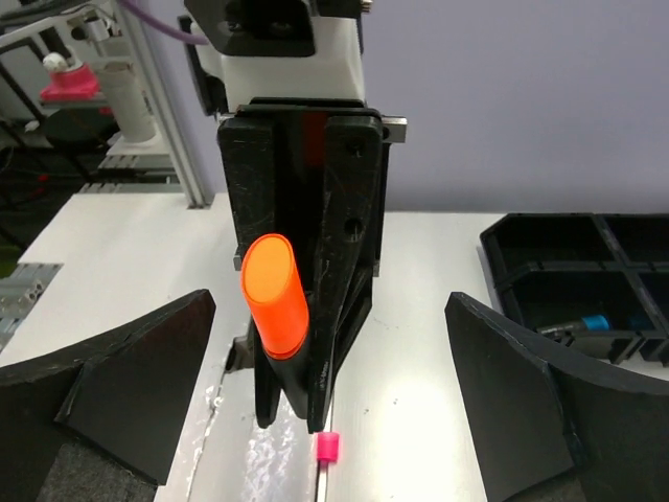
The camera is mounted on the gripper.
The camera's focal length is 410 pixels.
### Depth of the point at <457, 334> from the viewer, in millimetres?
The point at <457, 334> sits about 136 mm away.

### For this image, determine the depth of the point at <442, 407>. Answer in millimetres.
About 539 mm.

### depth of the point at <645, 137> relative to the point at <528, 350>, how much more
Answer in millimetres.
641 mm, approximately.

